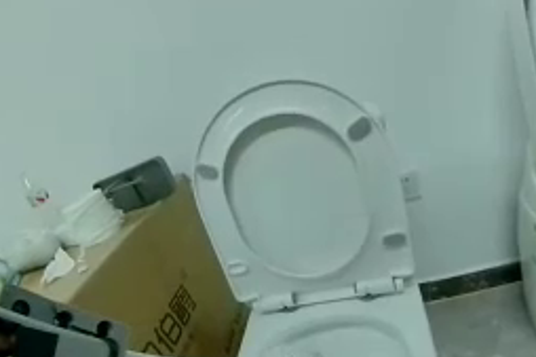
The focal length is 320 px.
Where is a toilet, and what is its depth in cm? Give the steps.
Position in the image: (300, 201)
Edges: (222, 264), (406, 226)
Span in the image = √((406 - 222)² + (264 - 226)²) = 188 px
Real span ≈ 34.7 cm
Depth = focal length × real span / span in the image = 320 × 34.7 / 188 = 59.1 cm
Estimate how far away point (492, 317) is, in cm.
86.0
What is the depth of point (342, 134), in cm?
48.3
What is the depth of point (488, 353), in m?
0.773
